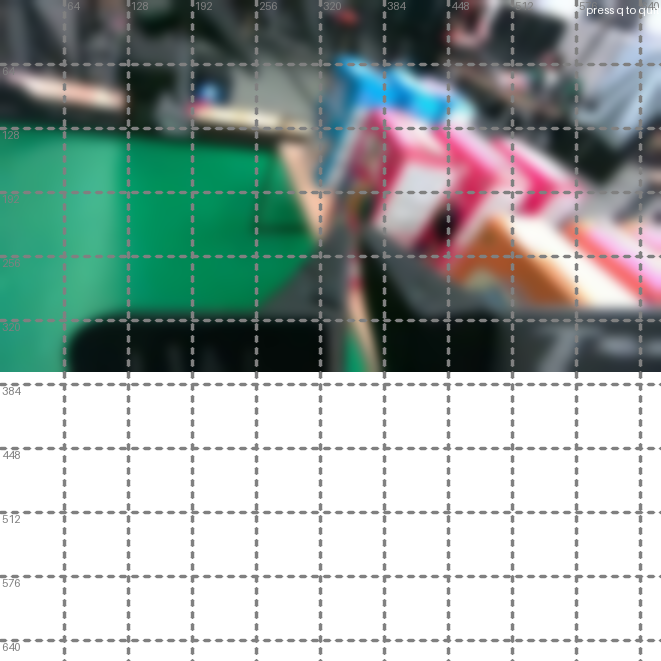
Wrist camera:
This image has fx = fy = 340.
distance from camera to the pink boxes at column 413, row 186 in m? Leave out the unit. 0.21
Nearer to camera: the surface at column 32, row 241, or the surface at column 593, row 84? surface at column 32, row 241
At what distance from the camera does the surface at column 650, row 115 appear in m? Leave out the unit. 3.34
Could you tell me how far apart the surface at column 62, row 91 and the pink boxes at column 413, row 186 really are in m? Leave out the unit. 0.70
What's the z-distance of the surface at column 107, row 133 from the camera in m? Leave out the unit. 0.56
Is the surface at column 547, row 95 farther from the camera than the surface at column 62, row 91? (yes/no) Yes
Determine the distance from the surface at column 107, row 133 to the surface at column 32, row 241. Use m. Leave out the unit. 0.25
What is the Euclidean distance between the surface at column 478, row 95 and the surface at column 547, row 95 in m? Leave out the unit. 0.60
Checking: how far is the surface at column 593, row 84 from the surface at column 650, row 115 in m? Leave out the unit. 0.61
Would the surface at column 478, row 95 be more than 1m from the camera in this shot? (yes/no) Yes
